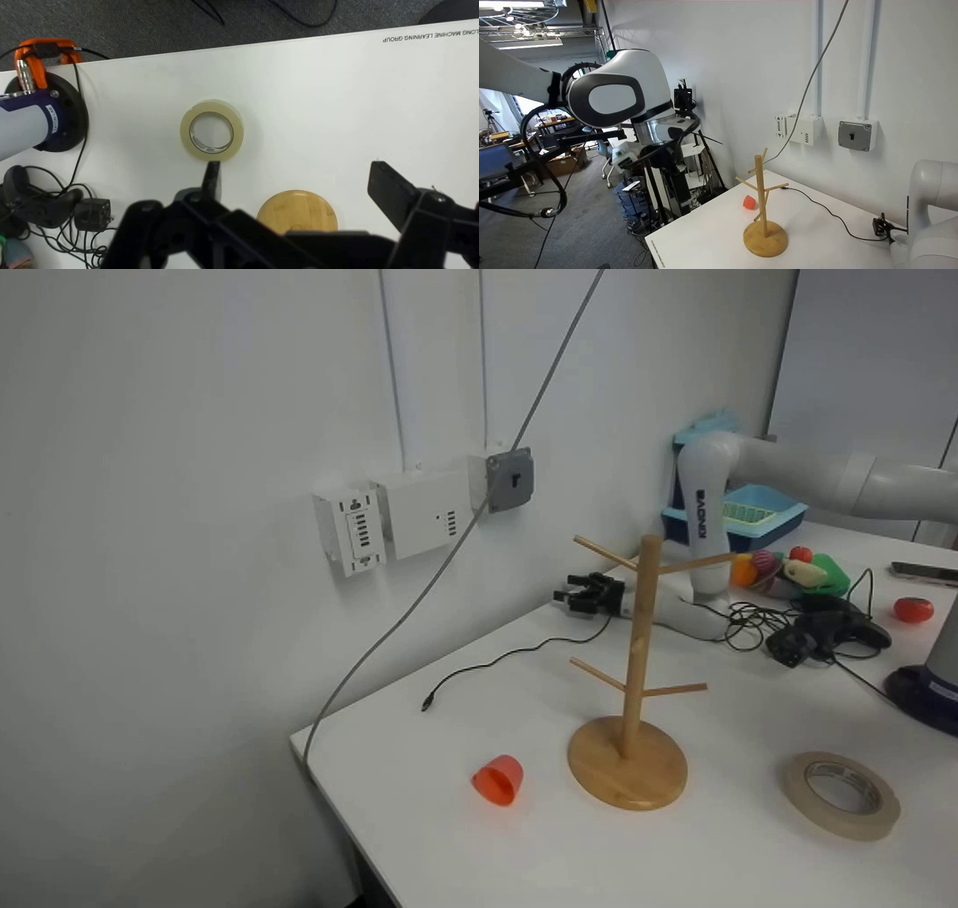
Report the point-to-point distance between the surface at (402, 199) and the tape near (238, 131). Report lengths in centimeters. No need to be exact. Number only. -> 38
What's the range from the camera to the surface at (279, 84) in centimeters? No need to be exact. Number only. -> 48
If you measured straight from the surface at (281, 123) to the surface at (467, 144) with a ruler, what would you get in centimeters? No need to be exact. Number only. -> 33
how far away is the tape near (238, 131) from the camera in this shot
Report lengths in centimeters. No need to be exact. Number only. -> 49
Taking the surface at (251, 219) as the reference, how far behind it is the surface at (450, 173) in depth in centimeters? No need to be exact. Number only. -> 41
What distance separates the surface at (281, 123) from the camera in centimeters? No need to be exact. Number only. -> 50
I want the one farther from the camera, the surface at (467, 144) or the surface at (402, 199). -> surface at (467, 144)
